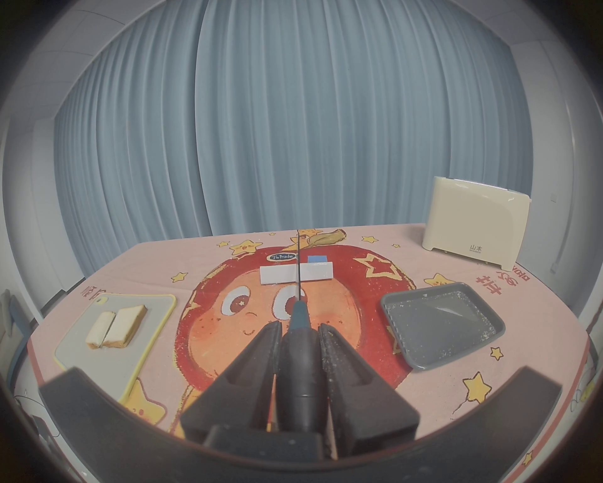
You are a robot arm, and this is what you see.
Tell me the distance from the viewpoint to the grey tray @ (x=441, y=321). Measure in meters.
Roughly 0.142 meters.

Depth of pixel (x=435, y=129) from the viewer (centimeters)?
Roughly 64.0 centimeters.

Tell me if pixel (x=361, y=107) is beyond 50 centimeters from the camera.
Yes.

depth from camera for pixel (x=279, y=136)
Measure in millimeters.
Roughly 733 millimeters.

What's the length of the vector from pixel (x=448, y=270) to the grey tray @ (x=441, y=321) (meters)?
Roughly 0.146 meters.

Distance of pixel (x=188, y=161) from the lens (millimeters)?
Roughly 762 millimeters.

